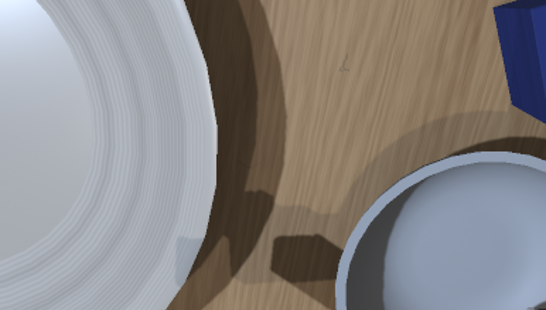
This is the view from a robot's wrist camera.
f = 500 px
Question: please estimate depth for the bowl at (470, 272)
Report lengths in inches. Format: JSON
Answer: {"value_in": 6.3}

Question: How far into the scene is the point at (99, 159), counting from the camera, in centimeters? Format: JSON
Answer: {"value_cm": 16.0}

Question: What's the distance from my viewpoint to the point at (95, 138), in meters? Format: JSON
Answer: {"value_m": 0.159}

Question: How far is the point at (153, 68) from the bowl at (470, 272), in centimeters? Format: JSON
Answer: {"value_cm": 11.7}

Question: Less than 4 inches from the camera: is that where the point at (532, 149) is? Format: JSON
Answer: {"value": false}

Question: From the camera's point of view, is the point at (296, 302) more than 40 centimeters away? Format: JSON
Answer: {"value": false}

